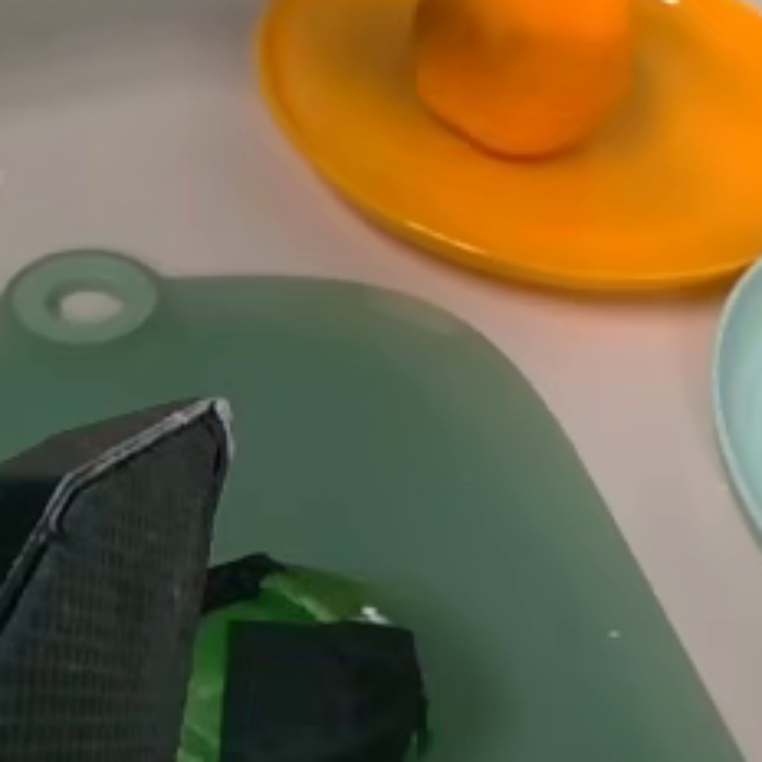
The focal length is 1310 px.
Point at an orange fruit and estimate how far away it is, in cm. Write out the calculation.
Location: (530, 44)
Edges: (412, 44), (635, 44)
Apparent size = 635 - 412 = 223 px
Actual size: about 7.0 cm
Depth = focal length * actual size / apparent size = 1310 * 7.0 / 223 = 41.1 cm
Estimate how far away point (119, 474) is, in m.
0.081
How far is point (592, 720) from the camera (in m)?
0.281
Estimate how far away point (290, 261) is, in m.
0.367
